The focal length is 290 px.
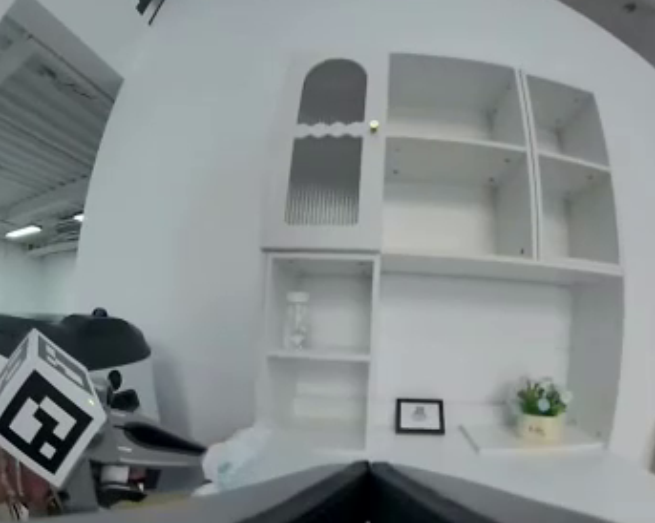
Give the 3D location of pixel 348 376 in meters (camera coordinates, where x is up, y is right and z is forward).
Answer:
(-0.367, 0.061, 0.864)

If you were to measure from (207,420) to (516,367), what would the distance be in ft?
3.677

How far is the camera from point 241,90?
1171 mm

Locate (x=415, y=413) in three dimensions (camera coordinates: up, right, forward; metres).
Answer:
(-0.459, 0.262, 0.763)

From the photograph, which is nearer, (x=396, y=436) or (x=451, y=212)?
(x=396, y=436)

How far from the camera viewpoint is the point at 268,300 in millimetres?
716

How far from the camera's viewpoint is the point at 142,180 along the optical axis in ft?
3.891

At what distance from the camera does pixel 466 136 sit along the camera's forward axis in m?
0.969

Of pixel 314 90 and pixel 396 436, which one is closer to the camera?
pixel 396 436

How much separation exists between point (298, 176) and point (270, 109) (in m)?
0.554

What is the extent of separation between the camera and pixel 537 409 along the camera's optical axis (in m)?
0.574

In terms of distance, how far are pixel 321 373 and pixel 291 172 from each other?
0.605m

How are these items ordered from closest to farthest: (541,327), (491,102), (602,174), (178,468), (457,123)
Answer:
(178,468)
(602,174)
(541,327)
(491,102)
(457,123)

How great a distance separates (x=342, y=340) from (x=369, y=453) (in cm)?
36.8

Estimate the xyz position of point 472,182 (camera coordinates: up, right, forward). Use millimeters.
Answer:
(279, 469, 885)

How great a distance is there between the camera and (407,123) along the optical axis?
101.6 cm

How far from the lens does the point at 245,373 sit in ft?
3.068

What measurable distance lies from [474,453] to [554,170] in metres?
0.854

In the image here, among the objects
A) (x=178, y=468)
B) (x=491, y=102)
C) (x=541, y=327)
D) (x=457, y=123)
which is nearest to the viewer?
(x=178, y=468)

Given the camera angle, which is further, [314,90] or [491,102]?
[491,102]

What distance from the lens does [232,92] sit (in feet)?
3.869

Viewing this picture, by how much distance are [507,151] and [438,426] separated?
0.827m

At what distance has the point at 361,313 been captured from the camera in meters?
0.895
